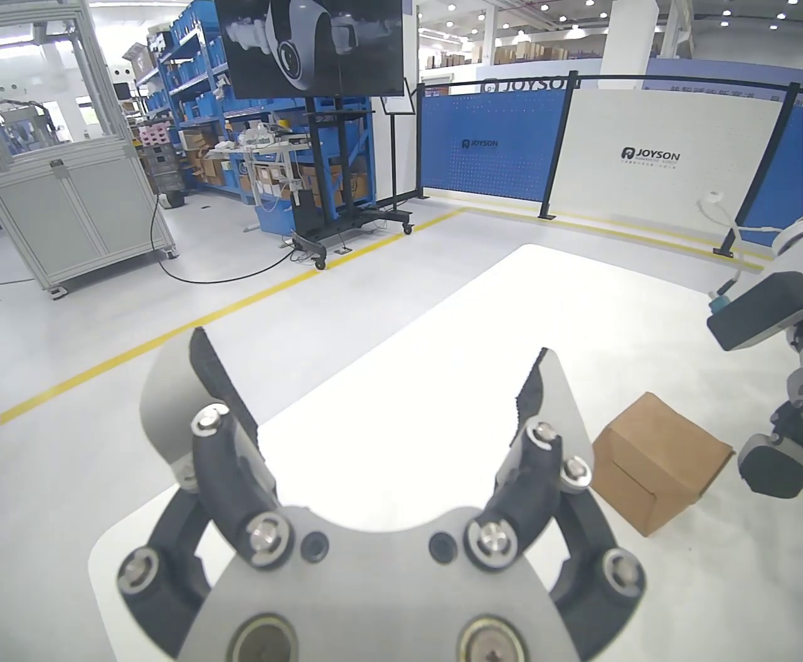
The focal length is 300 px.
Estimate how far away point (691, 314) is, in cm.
53.4
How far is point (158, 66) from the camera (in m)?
3.715
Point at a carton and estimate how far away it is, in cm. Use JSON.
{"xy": [658, 460], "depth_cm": 23.5}
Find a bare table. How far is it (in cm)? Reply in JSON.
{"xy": [564, 300], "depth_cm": 57.8}
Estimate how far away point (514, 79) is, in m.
2.510
